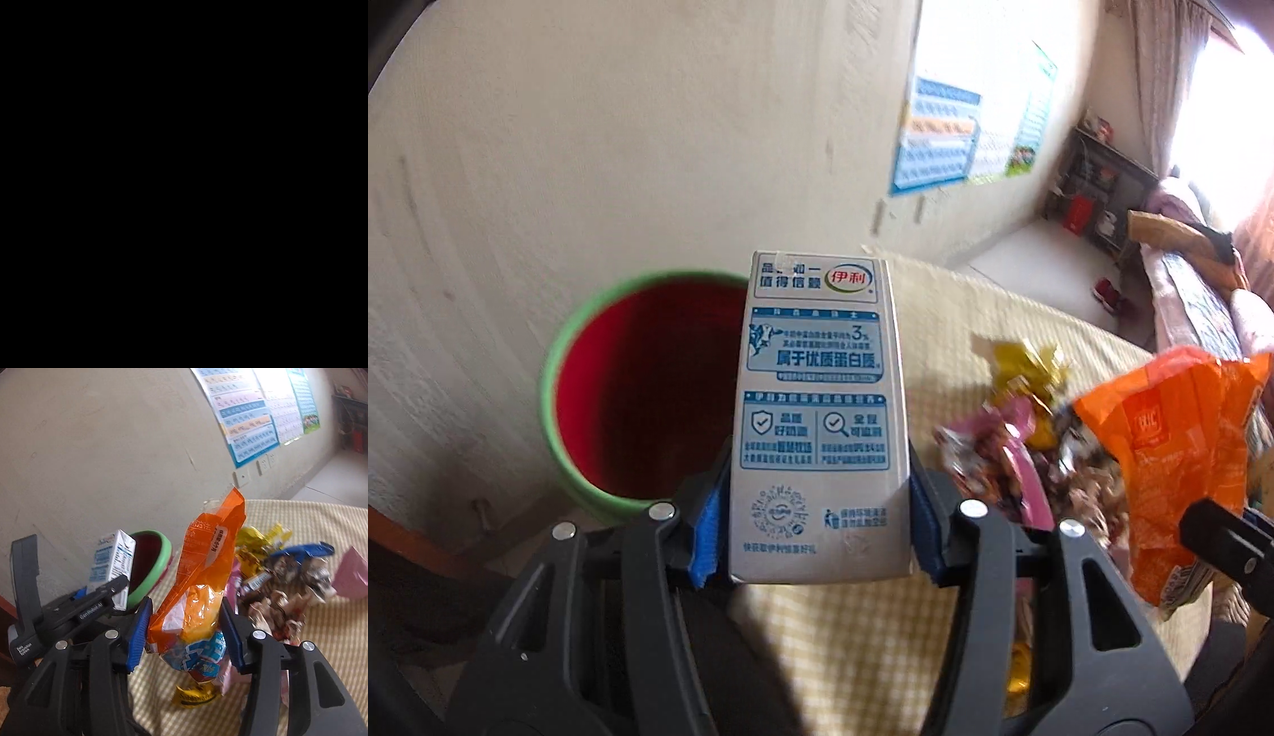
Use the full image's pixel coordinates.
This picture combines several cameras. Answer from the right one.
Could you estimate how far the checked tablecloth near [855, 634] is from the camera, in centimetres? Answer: I'd say 16.0 cm.
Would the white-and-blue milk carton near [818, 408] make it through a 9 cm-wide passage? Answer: Yes.
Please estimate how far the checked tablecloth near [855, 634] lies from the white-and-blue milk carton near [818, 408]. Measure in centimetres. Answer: About 16.7 cm.
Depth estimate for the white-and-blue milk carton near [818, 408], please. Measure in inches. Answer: Looks like 3.9 in.
